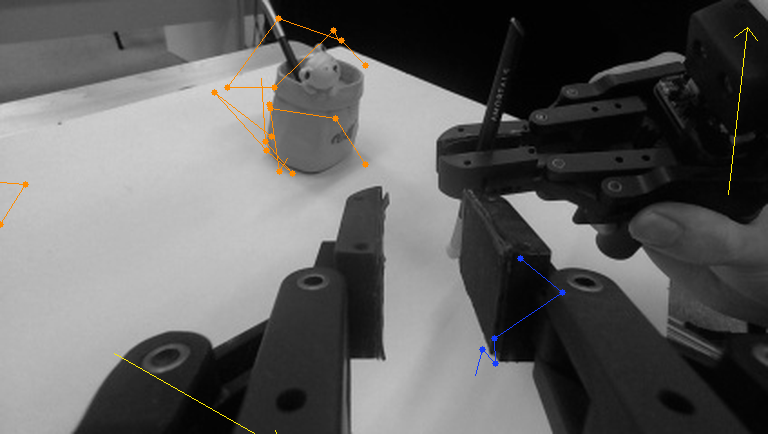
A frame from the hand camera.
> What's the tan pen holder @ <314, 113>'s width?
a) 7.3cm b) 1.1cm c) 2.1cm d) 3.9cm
a)
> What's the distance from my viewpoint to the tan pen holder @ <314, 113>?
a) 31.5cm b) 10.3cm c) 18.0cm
a)
